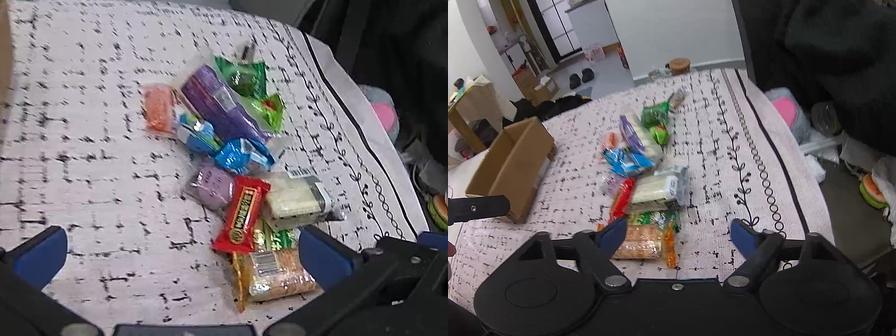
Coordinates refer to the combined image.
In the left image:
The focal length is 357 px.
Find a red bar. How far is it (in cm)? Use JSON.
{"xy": [243, 212], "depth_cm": 28.9}
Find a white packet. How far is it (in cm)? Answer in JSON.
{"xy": [298, 201], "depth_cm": 29.5}
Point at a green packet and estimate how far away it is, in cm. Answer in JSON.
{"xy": [245, 76], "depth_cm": 37.5}
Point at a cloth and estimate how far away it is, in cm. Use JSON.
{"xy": [93, 93], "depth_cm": 34.9}
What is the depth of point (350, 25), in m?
0.442
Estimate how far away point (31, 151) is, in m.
0.290
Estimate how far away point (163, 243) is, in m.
0.282
